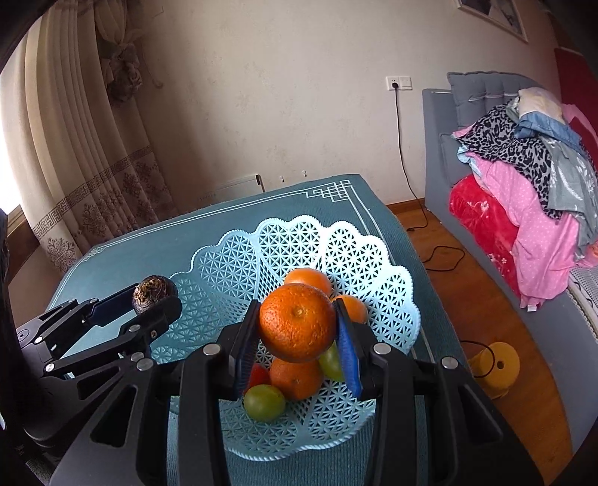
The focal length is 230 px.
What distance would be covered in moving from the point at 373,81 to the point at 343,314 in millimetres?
1436

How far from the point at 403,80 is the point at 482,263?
1171mm

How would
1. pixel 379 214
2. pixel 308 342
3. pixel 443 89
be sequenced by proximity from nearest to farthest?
pixel 308 342, pixel 379 214, pixel 443 89

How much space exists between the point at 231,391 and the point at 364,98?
1449 millimetres

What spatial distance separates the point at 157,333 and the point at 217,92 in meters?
1.33

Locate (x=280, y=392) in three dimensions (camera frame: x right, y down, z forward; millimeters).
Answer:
(-10, 93, 127)

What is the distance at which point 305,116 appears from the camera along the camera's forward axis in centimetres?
115.9

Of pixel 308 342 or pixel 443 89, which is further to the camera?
pixel 443 89

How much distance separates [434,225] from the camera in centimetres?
136.6

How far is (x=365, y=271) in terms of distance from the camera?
7.89 inches

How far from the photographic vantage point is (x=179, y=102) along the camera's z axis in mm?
1011

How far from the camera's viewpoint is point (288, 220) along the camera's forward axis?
36.0 centimetres

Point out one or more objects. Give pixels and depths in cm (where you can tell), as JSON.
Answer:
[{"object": "yellow spool", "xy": [498, 368]}, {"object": "basket", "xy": [239, 257], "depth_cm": 24.6}]

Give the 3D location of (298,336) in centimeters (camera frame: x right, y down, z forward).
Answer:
(0.1, 3.8, 9.4)

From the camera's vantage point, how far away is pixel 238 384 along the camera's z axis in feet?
0.21

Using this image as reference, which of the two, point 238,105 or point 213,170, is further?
point 213,170

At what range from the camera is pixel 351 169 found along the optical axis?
53.75 inches

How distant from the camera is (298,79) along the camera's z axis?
1.02 m
